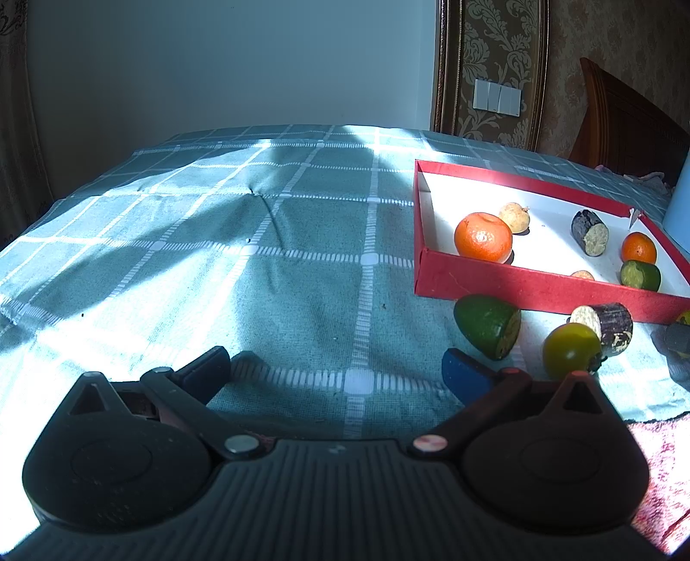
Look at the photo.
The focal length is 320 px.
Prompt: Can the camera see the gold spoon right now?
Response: no

